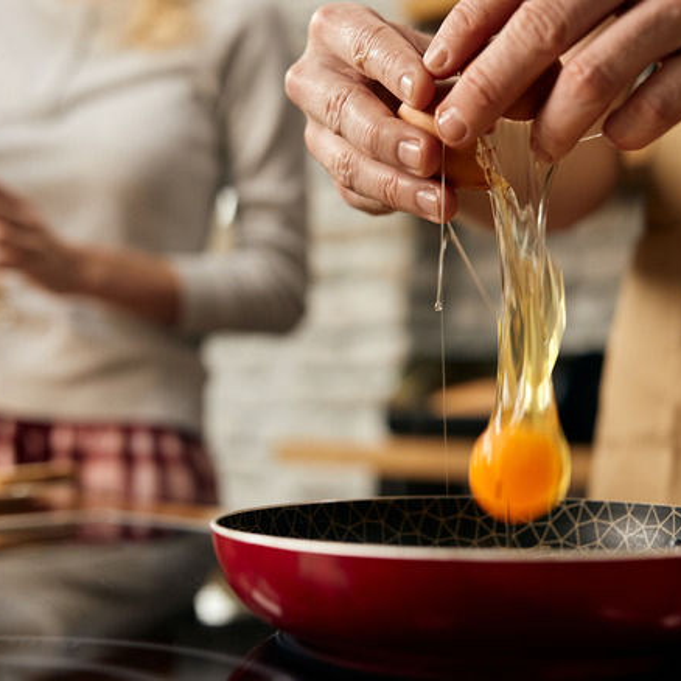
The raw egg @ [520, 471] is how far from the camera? Estimated at 735 millimetres.
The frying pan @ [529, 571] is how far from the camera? Estimated at 584 millimetres.
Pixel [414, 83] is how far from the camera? Estimated at 746 millimetres.
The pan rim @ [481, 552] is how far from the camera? Estimated at 592 millimetres.
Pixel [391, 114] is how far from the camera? Estimated at 785 millimetres.
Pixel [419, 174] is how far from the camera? Estimated at 772 millimetres.
